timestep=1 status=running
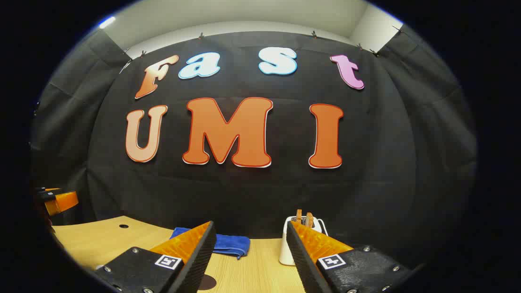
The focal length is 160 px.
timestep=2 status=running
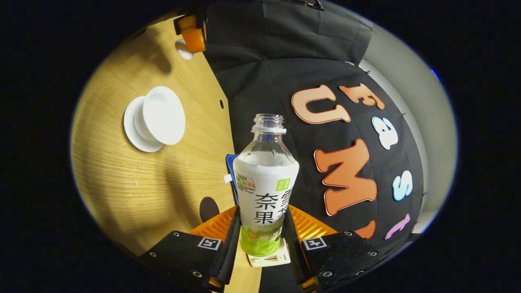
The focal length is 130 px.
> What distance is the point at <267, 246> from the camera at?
approximately 11 cm
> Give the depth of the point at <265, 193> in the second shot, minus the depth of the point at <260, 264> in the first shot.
-26 cm
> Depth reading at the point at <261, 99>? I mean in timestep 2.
approximately 68 cm
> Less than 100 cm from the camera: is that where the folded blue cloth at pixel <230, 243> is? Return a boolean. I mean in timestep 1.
true
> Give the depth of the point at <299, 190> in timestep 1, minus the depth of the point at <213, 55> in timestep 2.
-8 cm
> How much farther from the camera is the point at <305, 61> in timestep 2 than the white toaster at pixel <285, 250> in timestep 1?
26 cm
